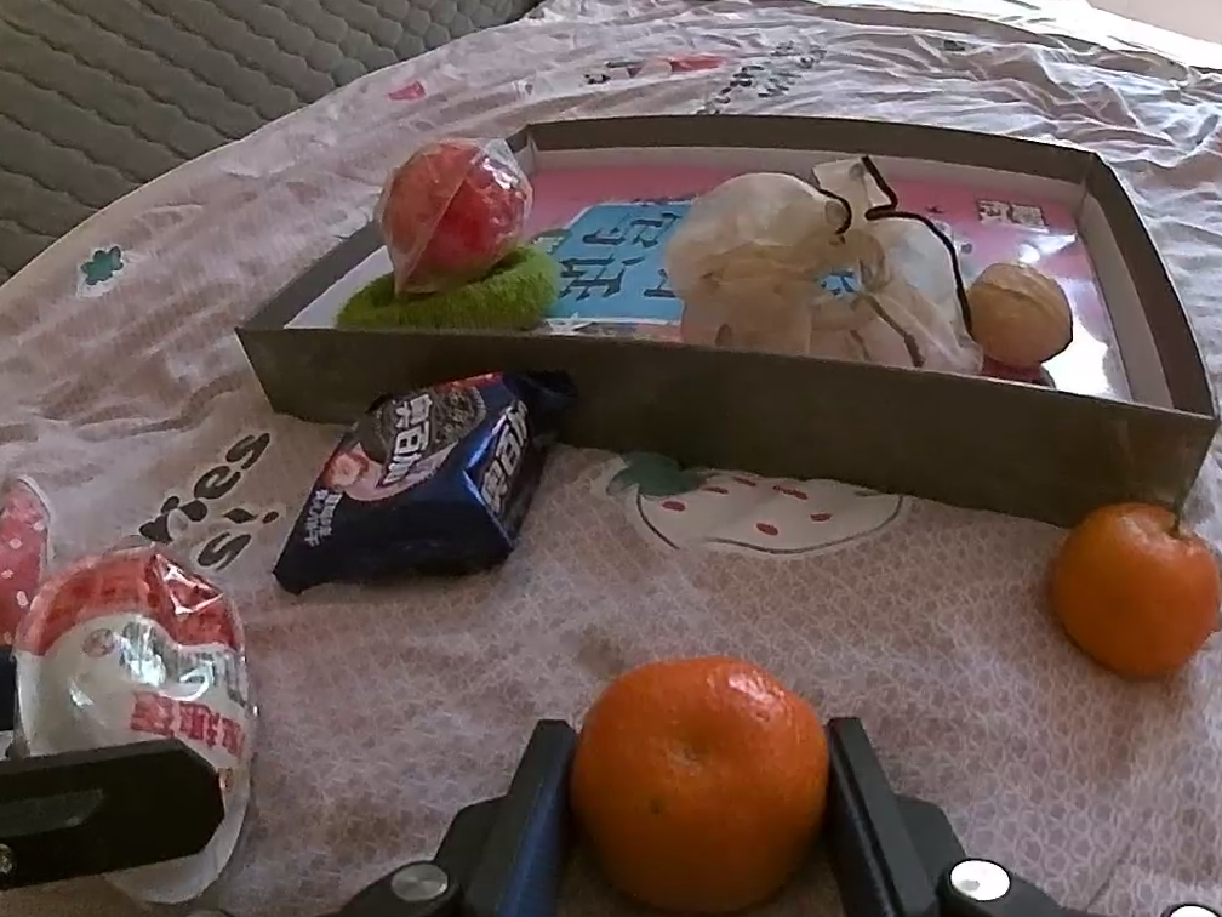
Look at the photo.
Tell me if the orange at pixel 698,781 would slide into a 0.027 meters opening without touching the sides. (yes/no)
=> no
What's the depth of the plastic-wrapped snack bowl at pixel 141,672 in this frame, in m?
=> about 0.097 meters
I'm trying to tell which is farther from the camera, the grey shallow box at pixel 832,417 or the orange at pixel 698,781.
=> the grey shallow box
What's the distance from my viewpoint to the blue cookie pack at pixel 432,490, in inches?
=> about 6.3 inches
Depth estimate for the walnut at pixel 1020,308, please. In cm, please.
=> about 19.1 centimeters
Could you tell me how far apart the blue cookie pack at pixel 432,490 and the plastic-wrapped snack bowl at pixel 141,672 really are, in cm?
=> about 7.8 centimeters
